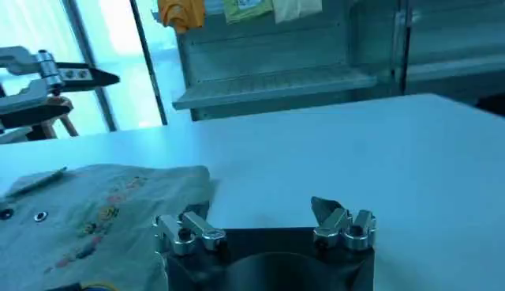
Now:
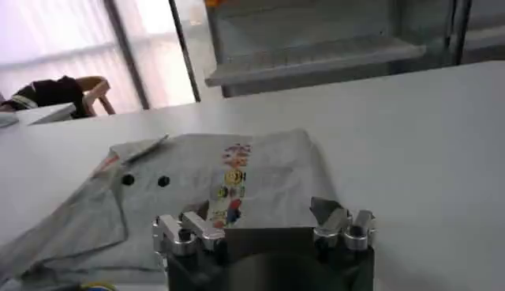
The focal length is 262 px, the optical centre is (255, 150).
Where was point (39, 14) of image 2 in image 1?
out of view
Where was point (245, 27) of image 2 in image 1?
[212, 58]
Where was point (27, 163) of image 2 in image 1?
out of view
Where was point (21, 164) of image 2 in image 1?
out of view
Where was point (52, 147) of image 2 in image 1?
out of view
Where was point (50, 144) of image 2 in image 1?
out of view
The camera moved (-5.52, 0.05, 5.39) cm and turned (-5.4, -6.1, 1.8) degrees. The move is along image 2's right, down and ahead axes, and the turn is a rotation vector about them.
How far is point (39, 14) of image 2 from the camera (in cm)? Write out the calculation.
Same point in image 1: out of view, so can't triangulate
Depth by eye ≈ 182.7 cm
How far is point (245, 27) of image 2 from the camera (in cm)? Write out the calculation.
Same point in image 1: (212, 58)
Lens distortion: small
Corrected for the turn = (212, 58) rotated by (5.4, 6.1, -1.8) degrees = (236, 32)
Disparity in x = 236 - 245 = -9 px, too small to triangulate
Depth by eye ≈ 142.6 cm
